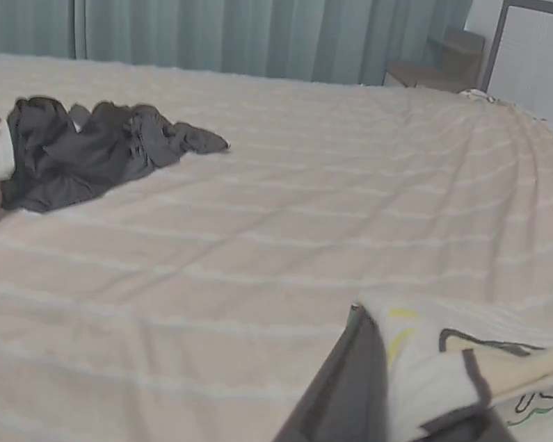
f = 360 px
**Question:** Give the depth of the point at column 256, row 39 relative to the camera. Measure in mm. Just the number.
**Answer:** 1391

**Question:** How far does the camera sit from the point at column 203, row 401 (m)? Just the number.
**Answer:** 0.358

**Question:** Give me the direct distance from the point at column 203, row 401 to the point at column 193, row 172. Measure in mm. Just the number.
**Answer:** 434

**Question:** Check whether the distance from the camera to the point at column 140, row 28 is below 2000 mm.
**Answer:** yep

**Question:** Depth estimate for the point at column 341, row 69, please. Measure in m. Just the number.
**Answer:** 1.508

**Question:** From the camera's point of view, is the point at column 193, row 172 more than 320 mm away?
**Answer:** yep

